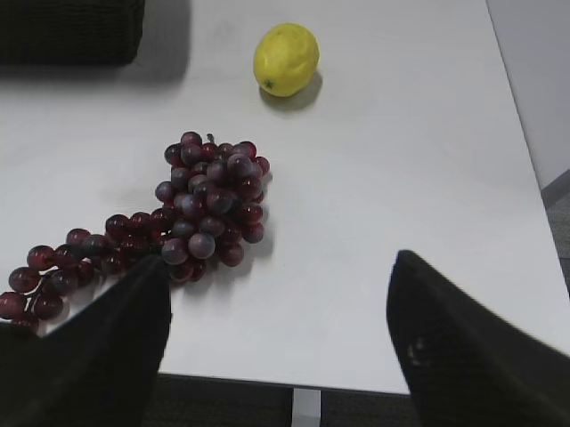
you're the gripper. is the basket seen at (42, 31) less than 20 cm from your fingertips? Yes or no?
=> no
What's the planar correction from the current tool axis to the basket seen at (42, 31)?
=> left by 20.9 cm, then up by 4.5 cm
